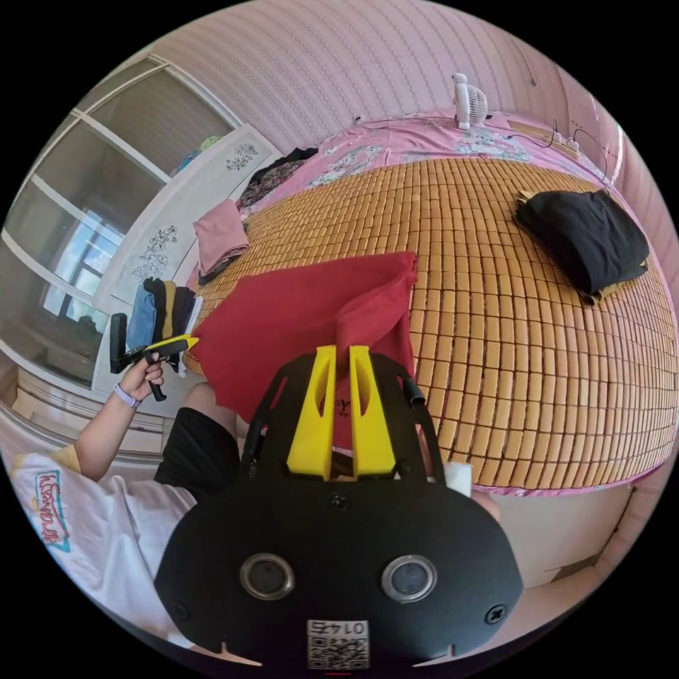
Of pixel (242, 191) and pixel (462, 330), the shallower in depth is pixel (462, 330).
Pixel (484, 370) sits 24 centimetres from the camera.
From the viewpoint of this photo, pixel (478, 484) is 19 centimetres away.
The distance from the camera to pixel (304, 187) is 74 centimetres.
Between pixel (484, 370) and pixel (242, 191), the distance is 187 centimetres.
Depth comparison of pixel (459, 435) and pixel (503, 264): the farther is pixel (503, 264).
